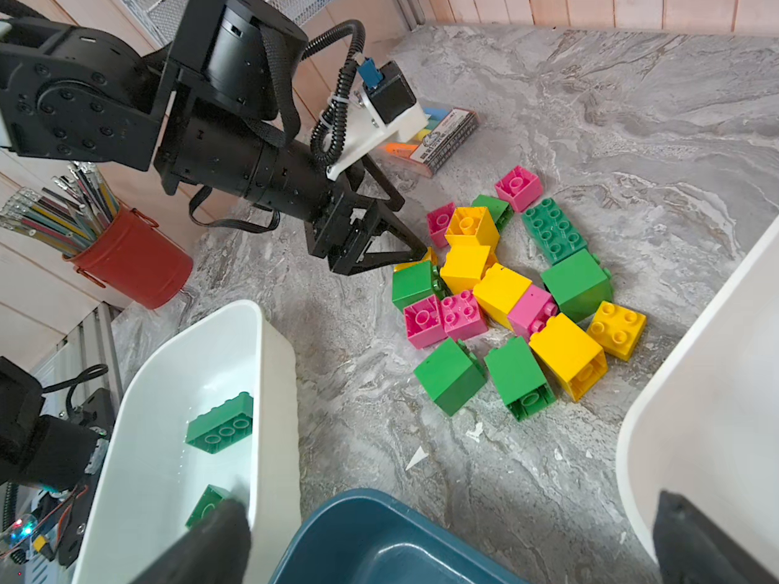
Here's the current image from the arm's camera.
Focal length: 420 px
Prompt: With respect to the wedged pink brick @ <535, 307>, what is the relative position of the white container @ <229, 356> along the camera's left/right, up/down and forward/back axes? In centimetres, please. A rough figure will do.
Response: 29 left, 6 down, 13 forward

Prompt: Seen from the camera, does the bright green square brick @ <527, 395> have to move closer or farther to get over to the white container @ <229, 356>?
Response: farther

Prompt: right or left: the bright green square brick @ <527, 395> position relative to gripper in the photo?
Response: right

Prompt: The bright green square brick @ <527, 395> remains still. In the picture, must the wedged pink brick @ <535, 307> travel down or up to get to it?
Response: down

